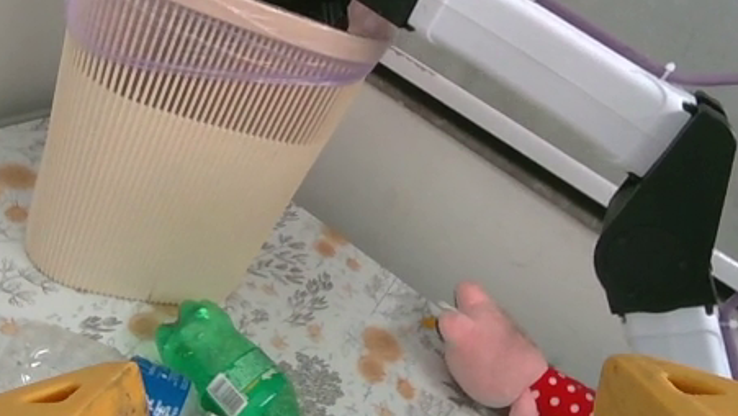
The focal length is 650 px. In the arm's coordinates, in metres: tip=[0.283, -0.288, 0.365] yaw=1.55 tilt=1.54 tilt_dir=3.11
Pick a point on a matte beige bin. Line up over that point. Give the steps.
Matte beige bin: at (203, 97)
Spot straight below the gripper: below the picture
Error right in the picture ≈ -0.062 m
Error up in the picture ≈ 0.355 m
Picture right, in the arm's axes = (cos(yaw), sin(yaw)) = (cos(1.55), sin(1.55)) = (0.021, 1.000)
Picture up, in the arm's axes = (-sin(yaw), cos(yaw)) = (-1.000, 0.021)
Move = error right · picture right + error up · picture up = -0.062 · (0.021, 1.000) + 0.355 · (-1.000, 0.021) = (-0.356, -0.055) m
Goal = tip + move = (0.283, -0.288) + (-0.356, -0.055) = (-0.073, -0.343) m
Length of the move = √((-0.356)² + (-0.055)²) = 0.360 m
Lined up before the move (within 0.02 m)? 0.360 ≥ 0.02, so no
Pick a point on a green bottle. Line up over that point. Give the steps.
Green bottle: at (239, 384)
Spot straight below the gripper: below the picture
Error right in the picture ≈ 0.038 m
Error up in the picture ≈ 0.275 m
Picture right, in the arm's axes = (cos(yaw), sin(yaw)) = (cos(1.55), sin(1.55)) = (0.021, 1.000)
Picture up, in the arm's axes = (-sin(yaw), cos(yaw)) = (-1.000, 0.021)
Move = error right · picture right + error up · picture up = 0.038 · (0.021, 1.000) + 0.275 · (-1.000, 0.021) = (-0.274, 0.044) m
Goal = tip + move = (0.283, -0.288) + (-0.274, 0.044) = (0.009, -0.244) m
Length of the move = √((-0.274)² + 0.044²) = 0.278 m
Lined up before the move (within 0.02 m)? 0.278 ≥ 0.02, so no
